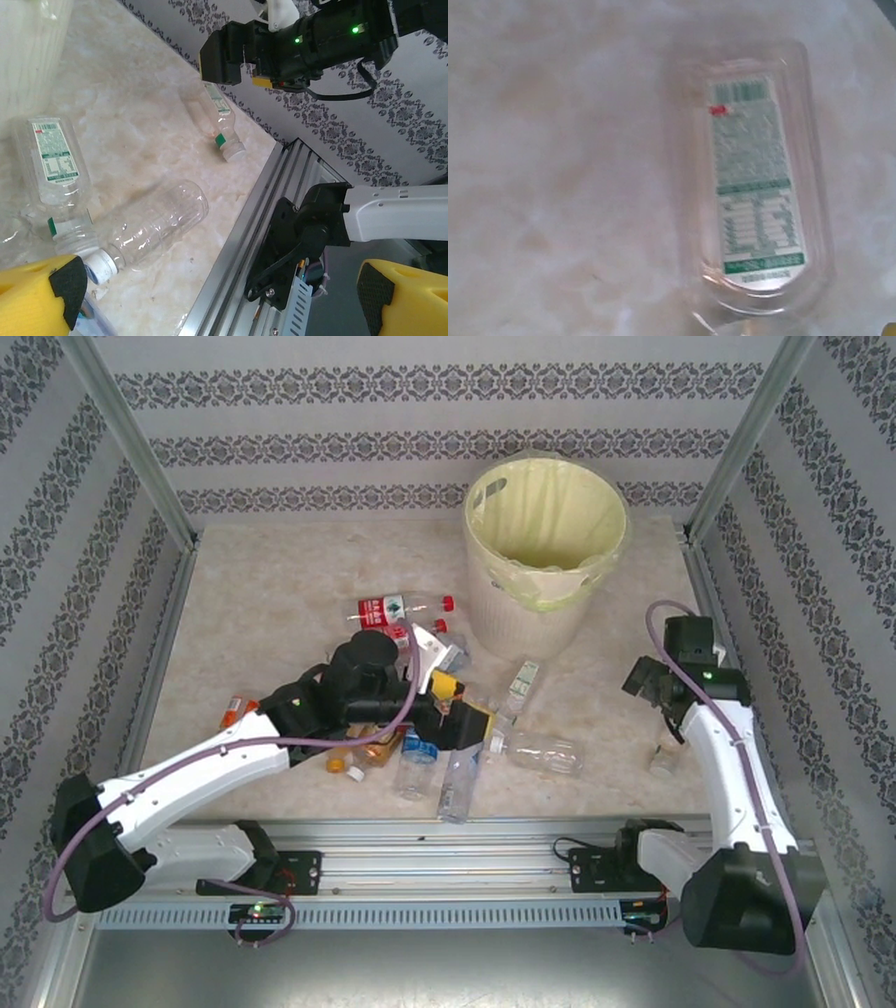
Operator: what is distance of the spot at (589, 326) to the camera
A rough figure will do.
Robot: 22cm
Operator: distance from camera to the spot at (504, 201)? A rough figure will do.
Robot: 22cm
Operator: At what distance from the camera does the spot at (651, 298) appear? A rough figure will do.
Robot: 23cm
